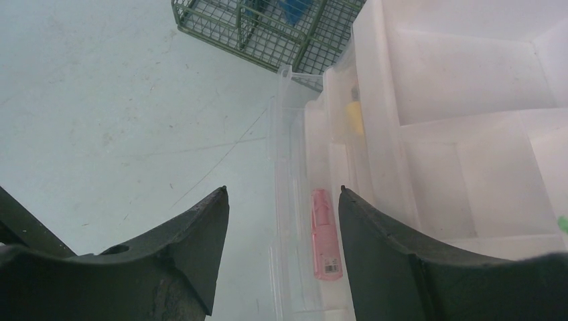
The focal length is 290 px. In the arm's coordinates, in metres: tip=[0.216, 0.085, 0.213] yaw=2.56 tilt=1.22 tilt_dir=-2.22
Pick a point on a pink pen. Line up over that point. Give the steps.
Pink pen: at (328, 271)
Spot straight below the gripper: (249, 228)
Gap right in the picture ≈ 0.062 m
Gap up in the picture ≈ -0.044 m
Picture right, in the arm's axes = (cos(yaw), sin(yaw)) = (cos(2.56), sin(2.56)) = (-0.836, 0.549)
Picture up, in the arm's axes = (-sin(yaw), cos(yaw)) = (-0.549, -0.836)
Move = gap right · picture right + gap up · picture up = 0.062 · (-0.836, 0.549) + (-0.044) · (-0.549, -0.836) = (-0.028, 0.071) m
Target = tip + move = (0.216, 0.085) + (-0.028, 0.071) = (0.188, 0.156) m
Distance to move = √((-0.028)² + 0.071²) = 0.076 m
Lined up already (within 0.02 m)? 0.076 ≥ 0.02, so no
